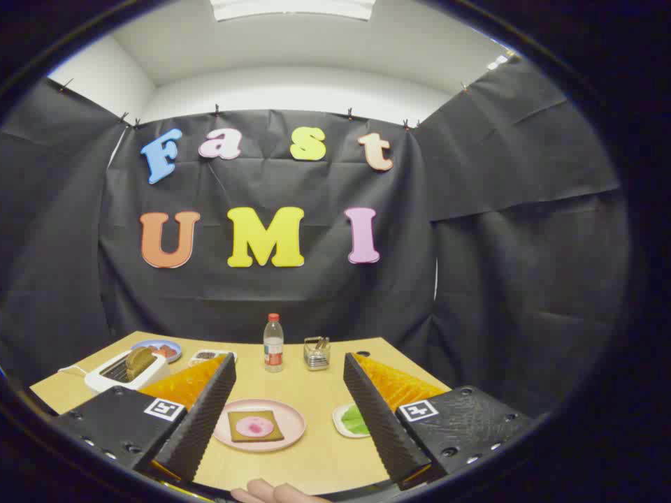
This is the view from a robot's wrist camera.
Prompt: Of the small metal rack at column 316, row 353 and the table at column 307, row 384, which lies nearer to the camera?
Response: The table.

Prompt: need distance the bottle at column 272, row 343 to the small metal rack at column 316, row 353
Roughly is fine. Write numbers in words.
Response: Six inches.

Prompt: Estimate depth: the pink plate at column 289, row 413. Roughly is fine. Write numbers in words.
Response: Fourteen inches.

